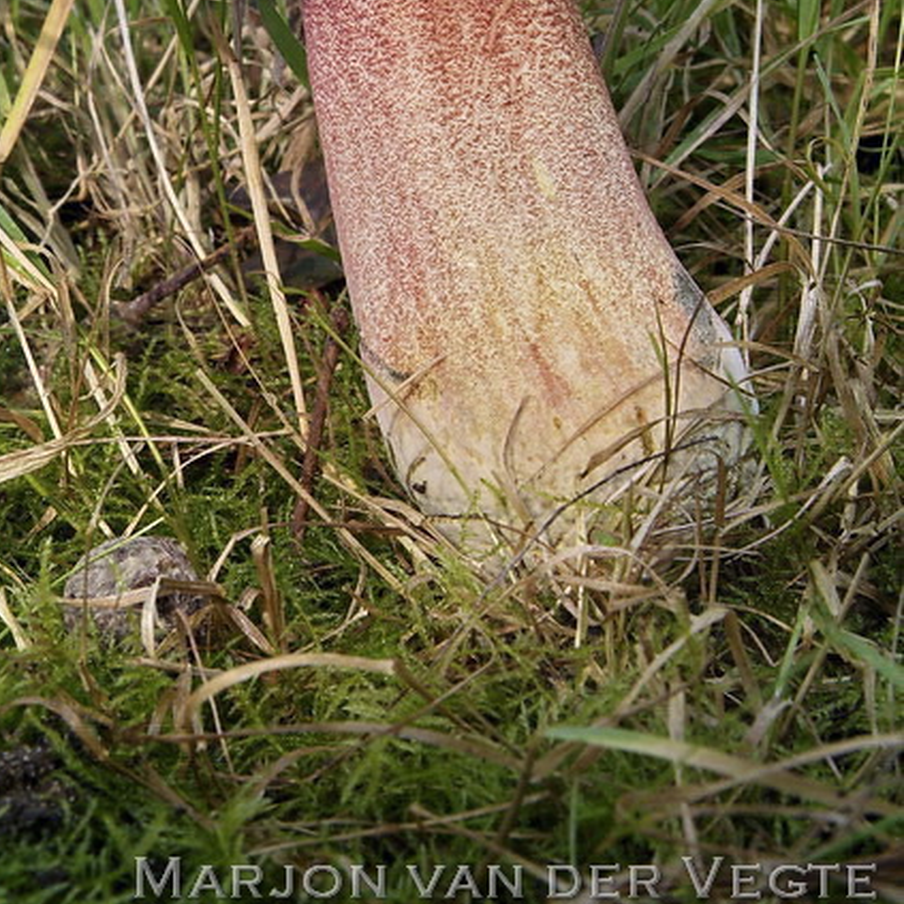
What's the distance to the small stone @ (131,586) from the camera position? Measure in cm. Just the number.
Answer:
28.9
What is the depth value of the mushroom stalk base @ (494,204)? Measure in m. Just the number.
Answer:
0.304
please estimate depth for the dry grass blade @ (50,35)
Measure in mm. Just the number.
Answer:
326
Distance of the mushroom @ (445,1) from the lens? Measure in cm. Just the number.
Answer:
30.1
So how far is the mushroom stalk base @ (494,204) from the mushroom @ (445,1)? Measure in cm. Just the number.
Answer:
3.2
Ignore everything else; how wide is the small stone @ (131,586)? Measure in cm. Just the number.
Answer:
2.0
